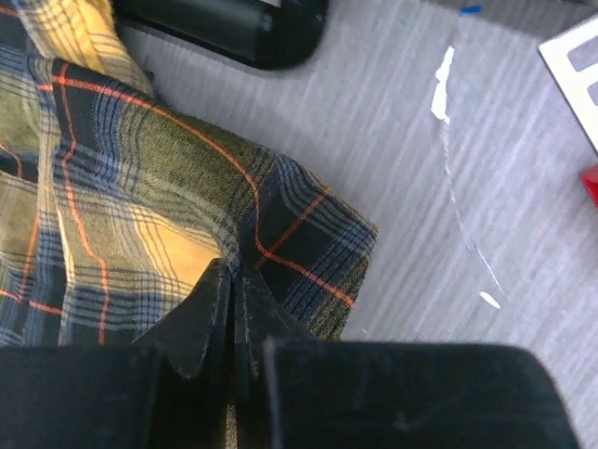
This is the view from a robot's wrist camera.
What's the depth of pixel (x=297, y=248) in this frame? Answer in inches. Just the number. Answer: 6.4
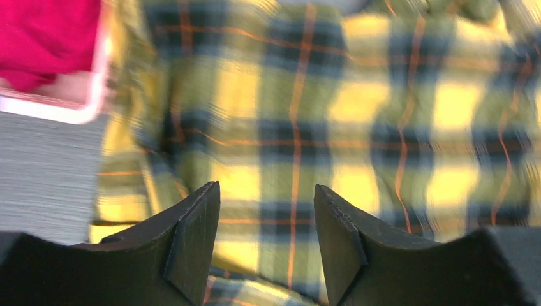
What's the depth of pixel (x=443, y=286) in this frame? Answer in inches. Just the number. Answer: 1.7
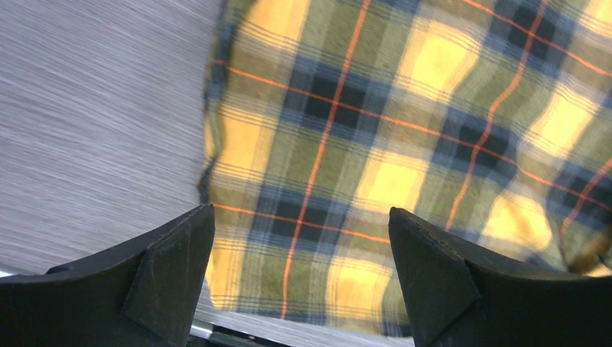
What's the depth of pixel (x=17, y=163) in this frame? Answer in inches. Just the number. Answer: 8.8
